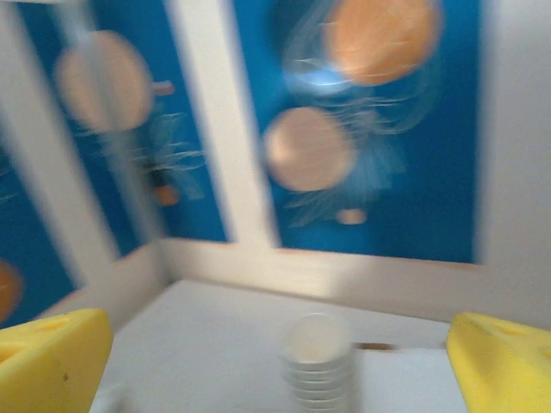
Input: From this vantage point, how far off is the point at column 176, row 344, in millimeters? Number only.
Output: 743
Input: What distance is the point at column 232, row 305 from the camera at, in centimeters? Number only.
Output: 83.5
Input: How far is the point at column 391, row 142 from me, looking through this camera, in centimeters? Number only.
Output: 58.9
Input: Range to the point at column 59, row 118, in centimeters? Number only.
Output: 74.4
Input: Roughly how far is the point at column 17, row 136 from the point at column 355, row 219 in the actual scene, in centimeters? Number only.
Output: 70.2
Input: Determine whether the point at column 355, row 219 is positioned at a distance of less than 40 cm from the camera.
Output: no
